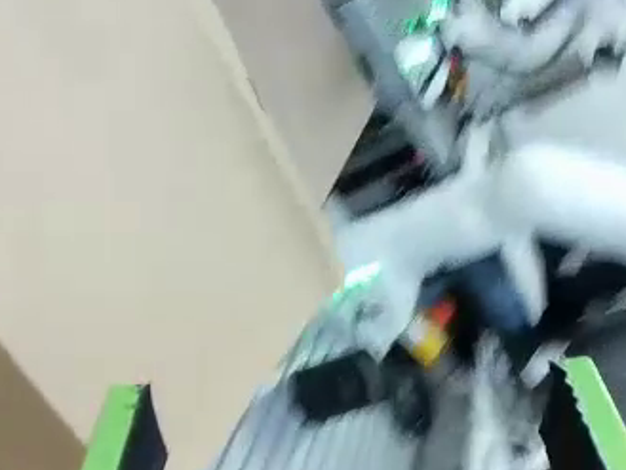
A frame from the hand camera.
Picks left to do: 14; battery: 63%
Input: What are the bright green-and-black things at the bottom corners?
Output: gripper fingers
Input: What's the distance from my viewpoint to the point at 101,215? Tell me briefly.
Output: Depth: 320 mm.
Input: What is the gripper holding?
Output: It doesn't appear to be holding anything.
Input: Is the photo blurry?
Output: Yes, the photo is blurry.
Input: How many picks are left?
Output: 14 picks
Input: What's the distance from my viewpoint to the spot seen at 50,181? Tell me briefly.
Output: About 299 mm from the camera.
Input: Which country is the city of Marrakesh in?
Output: Morocco
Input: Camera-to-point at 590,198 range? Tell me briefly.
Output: Around 834 mm.
